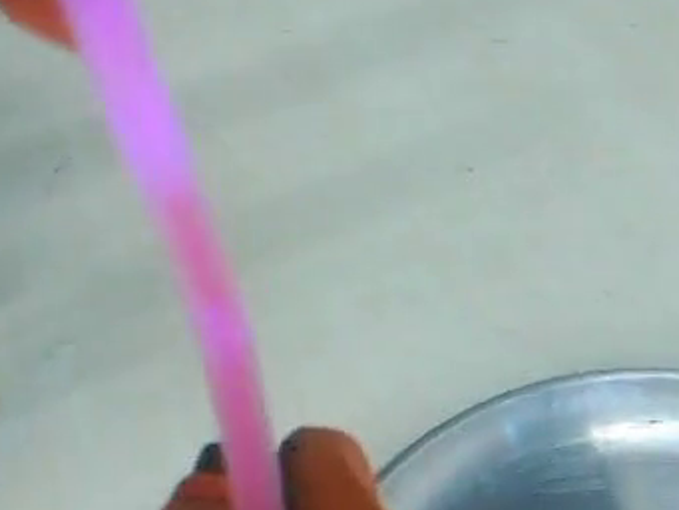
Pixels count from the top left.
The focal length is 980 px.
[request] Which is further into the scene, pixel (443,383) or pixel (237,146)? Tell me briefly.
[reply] That's pixel (237,146).
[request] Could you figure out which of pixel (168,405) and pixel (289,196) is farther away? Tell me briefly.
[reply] That would be pixel (289,196).
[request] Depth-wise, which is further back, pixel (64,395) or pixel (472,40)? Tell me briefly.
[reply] Farther: pixel (472,40)
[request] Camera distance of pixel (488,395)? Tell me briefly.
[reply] About 14.9 inches from the camera.
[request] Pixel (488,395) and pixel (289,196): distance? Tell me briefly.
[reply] Roughly 5.3 inches.
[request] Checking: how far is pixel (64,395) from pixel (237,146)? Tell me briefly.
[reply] Estimated: 5.9 inches.
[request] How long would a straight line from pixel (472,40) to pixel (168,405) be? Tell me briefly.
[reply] 9.7 inches or so.
